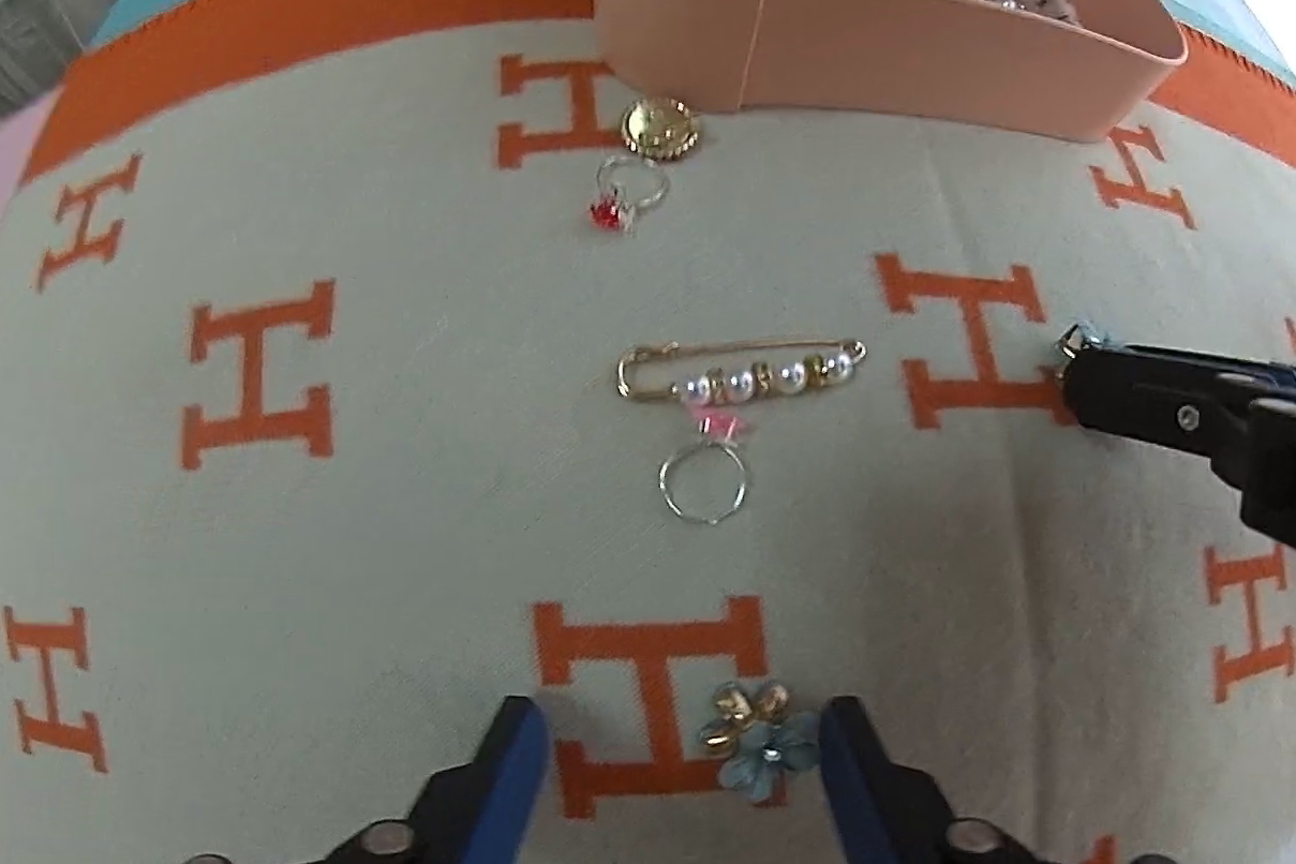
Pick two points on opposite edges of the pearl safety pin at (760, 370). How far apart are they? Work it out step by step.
Actual size ≈ 5.1 cm
Edges: (616, 377), (856, 367)
Size in pixels = sqrt((856 - 616)^2 + (377 - 367)^2) = 240 px
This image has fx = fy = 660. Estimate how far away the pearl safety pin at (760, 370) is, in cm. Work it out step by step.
Distance = focal length * actual size / size in pixels = 660 * 5.1 / 240 = 14.0 cm
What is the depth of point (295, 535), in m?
0.128
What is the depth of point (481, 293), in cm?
13.6
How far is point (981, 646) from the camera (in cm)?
13.5
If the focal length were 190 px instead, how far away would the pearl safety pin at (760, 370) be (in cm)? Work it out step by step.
Distance = focal length * actual size / size in pixels = 190 * 5.1 / 240 = 4.0 cm
